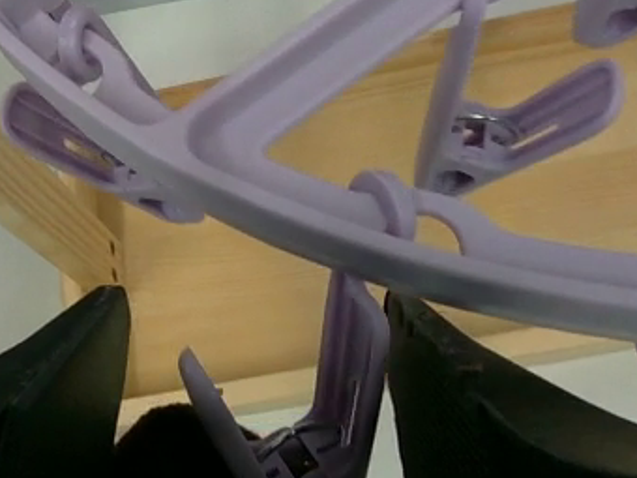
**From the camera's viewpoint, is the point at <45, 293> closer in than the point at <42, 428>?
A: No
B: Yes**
A

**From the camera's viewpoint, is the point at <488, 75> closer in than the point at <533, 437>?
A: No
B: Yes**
A

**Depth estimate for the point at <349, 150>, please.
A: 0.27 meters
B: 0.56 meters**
B

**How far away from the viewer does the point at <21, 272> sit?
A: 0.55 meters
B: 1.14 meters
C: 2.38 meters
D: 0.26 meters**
A

